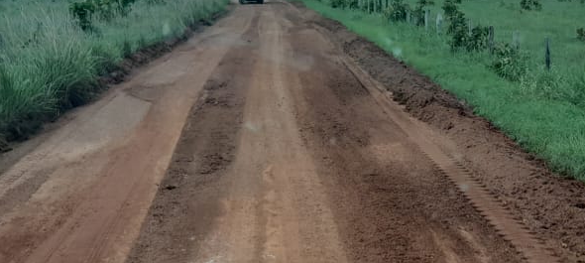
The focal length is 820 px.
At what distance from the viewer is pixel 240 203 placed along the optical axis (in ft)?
26.5

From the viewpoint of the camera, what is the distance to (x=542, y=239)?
6.97 m

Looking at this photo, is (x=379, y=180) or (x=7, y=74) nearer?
(x=379, y=180)

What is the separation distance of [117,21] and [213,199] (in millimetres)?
18671

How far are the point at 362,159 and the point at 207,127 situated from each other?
2.88 metres

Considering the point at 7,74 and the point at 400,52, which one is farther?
the point at 400,52

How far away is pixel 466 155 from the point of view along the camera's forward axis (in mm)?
10143

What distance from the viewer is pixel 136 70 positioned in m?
19.1

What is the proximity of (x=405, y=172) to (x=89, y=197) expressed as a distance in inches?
136

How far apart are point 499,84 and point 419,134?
458 centimetres

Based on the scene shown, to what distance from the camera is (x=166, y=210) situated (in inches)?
310

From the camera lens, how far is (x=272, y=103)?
14126 millimetres

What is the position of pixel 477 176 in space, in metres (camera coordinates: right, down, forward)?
(2.06, 0.49, 9.09)

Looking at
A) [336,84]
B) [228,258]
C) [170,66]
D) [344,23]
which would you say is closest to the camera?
[228,258]

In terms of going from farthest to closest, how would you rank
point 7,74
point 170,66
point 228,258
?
1. point 170,66
2. point 7,74
3. point 228,258

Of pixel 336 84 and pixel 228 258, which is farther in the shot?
pixel 336 84

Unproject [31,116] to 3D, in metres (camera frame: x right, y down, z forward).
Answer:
(-3.90, -0.23, 12.50)

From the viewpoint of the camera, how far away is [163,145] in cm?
1078

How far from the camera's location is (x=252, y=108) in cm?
1361

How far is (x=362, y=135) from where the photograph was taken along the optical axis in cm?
1147

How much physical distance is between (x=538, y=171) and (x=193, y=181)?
3845mm

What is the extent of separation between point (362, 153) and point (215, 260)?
13.7 feet

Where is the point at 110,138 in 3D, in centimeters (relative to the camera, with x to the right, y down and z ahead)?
(-248, 9, 1140)
